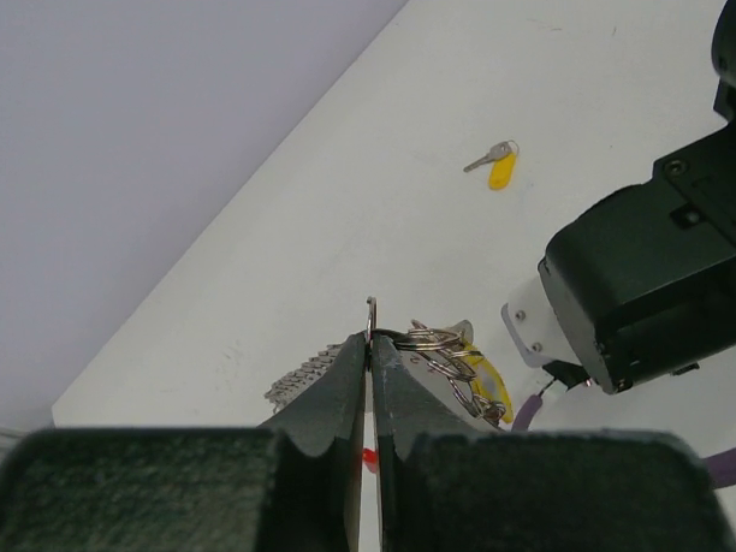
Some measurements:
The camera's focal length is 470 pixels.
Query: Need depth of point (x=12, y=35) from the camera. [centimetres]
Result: Point (x=12, y=35) appears at a camera distance of 48.4 cm.
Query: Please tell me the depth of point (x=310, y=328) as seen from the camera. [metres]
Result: The distance from the camera to point (x=310, y=328) is 0.512 m.
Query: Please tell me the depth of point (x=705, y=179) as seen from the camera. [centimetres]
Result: The camera is separated from point (x=705, y=179) by 14.8 cm.
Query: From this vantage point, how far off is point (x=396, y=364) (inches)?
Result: Point (x=396, y=364) is at a depth of 4.4 in.
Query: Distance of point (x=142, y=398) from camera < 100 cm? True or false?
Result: true
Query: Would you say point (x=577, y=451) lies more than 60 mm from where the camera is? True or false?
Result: false
